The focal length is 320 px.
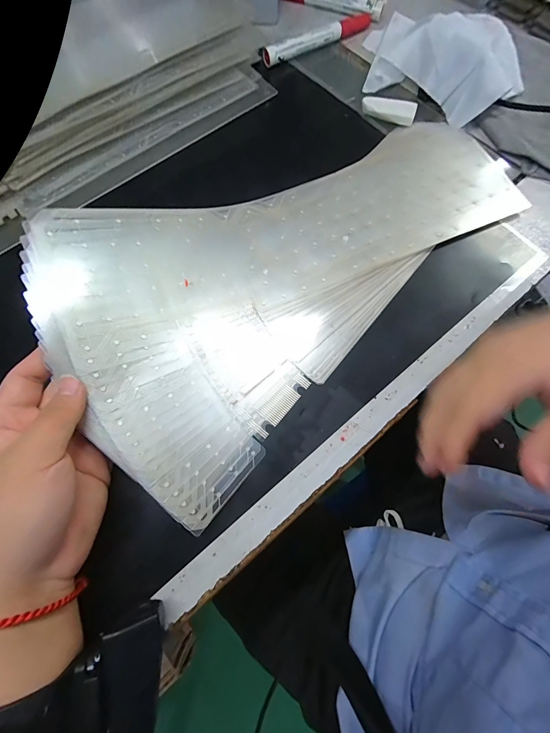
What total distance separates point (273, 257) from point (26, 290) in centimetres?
18.3

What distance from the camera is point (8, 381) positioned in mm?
195

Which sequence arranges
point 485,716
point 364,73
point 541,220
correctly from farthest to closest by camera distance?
point 364,73
point 541,220
point 485,716

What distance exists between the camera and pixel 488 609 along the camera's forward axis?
0.234m

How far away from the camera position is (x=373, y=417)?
24.5 cm

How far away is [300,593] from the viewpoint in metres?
0.466

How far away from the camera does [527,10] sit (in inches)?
14.96

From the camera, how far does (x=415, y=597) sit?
0.305m

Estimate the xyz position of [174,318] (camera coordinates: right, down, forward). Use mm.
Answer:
(-79, -38, 248)

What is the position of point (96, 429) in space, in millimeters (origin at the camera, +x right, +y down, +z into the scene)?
(-119, 42, 210)

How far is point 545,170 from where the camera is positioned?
0.315m

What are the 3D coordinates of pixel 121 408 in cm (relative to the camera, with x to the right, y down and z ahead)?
(-10.5, 2.9, 21.7)

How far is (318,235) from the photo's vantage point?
0.940 ft

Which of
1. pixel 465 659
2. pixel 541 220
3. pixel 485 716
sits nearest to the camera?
pixel 485 716

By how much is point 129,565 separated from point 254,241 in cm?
27.0

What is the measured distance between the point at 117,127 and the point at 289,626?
2.058 ft

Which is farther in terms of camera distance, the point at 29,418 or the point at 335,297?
the point at 335,297

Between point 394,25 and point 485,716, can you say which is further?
point 394,25

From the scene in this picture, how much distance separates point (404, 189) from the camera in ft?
0.993

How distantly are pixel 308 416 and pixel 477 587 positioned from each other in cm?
19.9

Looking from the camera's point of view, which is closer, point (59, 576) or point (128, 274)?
point (59, 576)

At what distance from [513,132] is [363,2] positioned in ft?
0.797

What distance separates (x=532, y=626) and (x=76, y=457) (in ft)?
1.023
